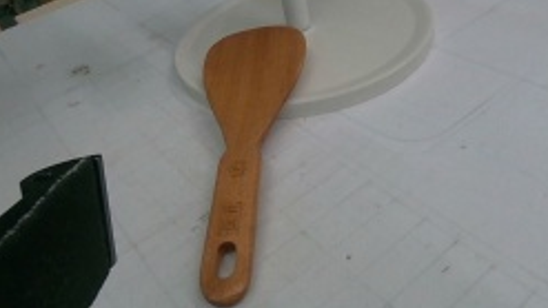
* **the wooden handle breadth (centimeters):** 2
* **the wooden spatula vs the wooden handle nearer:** wooden handle
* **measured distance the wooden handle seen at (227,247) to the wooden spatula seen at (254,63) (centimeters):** 15
